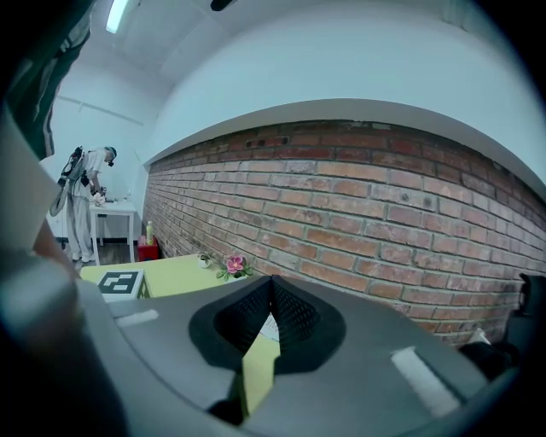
**Is the spot at pixel (204, 150) farther from the camera than the spot at pixel (296, 148), or is it the other way around?**
The spot at pixel (204, 150) is further away.

**how far away is the spot at pixel (223, 195) from the camera in this shot
[millimetres]**
That's 624 millimeters.

**Determine whether the spot at pixel (336, 203) is positioned farther from the camera than the spot at pixel (186, 184). Answer yes or no.**
no

**What's the range from the camera to the spot at pixel (293, 130)? [millimetres]**
The spot at pixel (293, 130) sits about 468 millimeters away.

**please estimate depth for the spot at pixel (191, 286)
[millimetres]**
It's roughly 396 millimeters from the lens.

